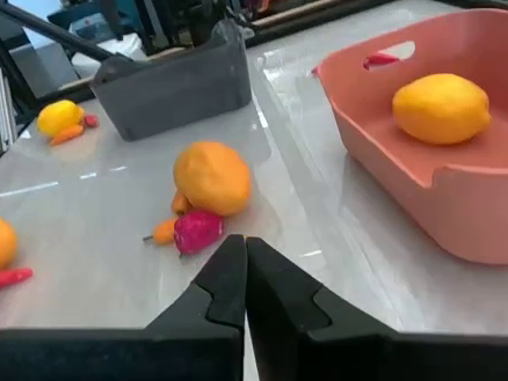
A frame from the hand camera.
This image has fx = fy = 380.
### Which horizontal and vertical shift centers the end effector on the yellow fruit at 441,103?
(A) left by 160 mm, then up by 15 mm
(B) right by 160 mm, then up by 15 mm
(B) right by 160 mm, then up by 15 mm

### How far is the yellow fruit at 441,103 beyond where the jaws currently end, along the gripper axis?
(A) 99 mm
(B) 188 mm
(B) 188 mm

